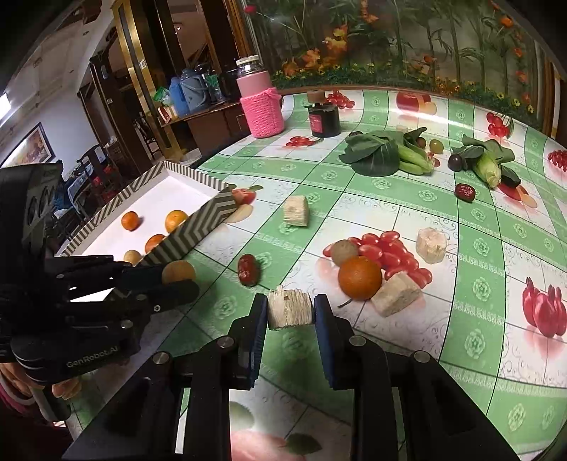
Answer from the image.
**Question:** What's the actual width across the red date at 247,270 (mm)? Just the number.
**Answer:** 20

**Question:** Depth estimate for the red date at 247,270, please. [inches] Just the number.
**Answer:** 6.8

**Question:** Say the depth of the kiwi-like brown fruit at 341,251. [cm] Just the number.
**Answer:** 16.4

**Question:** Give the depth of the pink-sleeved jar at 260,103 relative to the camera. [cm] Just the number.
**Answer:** 36.1

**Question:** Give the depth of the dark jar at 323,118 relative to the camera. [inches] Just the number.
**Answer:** 13.3

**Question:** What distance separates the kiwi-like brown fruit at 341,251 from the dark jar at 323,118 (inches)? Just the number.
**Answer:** 11.3

